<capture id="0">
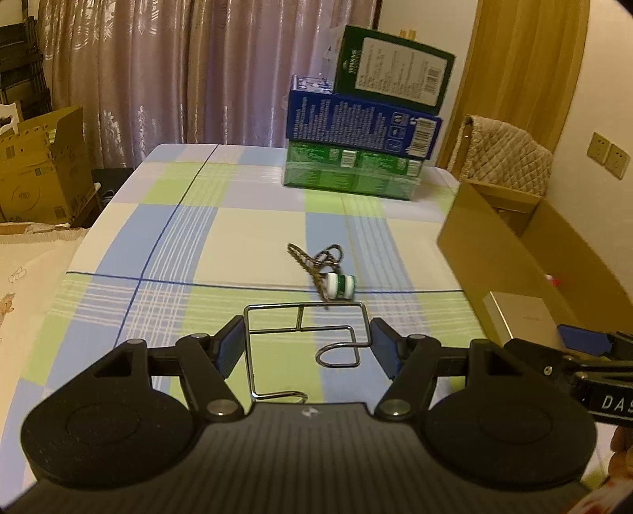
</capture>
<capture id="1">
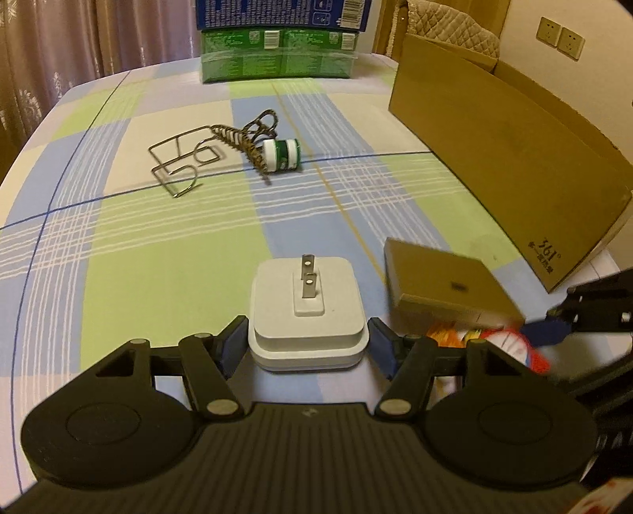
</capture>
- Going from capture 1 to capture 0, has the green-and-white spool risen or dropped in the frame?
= dropped
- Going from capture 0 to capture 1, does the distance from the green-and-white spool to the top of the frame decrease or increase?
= decrease
